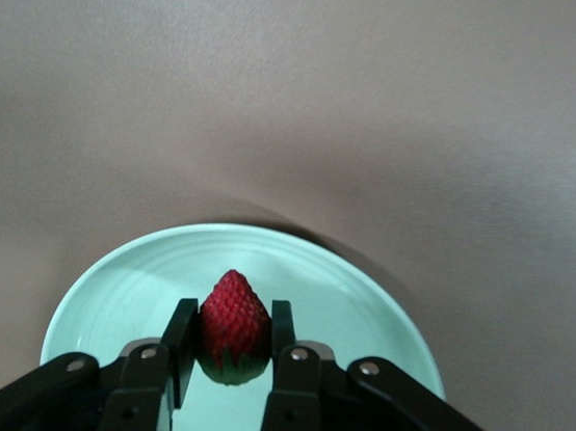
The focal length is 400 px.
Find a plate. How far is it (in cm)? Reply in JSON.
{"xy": [121, 285], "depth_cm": 20.4}
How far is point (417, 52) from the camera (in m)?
0.175
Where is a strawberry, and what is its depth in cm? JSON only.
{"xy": [234, 323], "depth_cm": 14.4}
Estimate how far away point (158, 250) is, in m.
0.193
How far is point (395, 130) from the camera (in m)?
0.183
